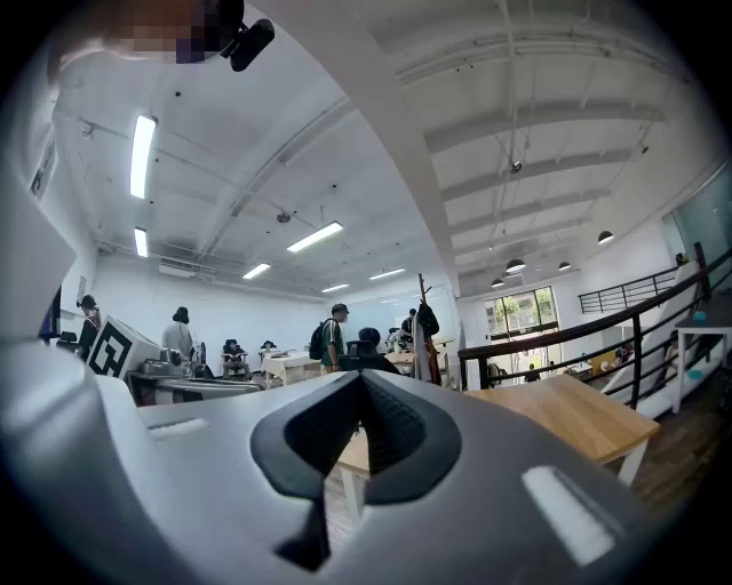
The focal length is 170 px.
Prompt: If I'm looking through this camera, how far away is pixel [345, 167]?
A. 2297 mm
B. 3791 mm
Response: A

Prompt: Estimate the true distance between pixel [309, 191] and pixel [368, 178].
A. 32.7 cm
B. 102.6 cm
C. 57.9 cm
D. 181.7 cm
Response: B

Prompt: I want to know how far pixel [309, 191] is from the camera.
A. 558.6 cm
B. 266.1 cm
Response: B

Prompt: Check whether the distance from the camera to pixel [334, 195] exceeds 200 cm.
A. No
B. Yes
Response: B

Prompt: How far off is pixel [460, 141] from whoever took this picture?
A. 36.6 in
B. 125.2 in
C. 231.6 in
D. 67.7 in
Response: D

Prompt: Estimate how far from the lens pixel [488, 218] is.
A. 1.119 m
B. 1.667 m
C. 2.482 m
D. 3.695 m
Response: D

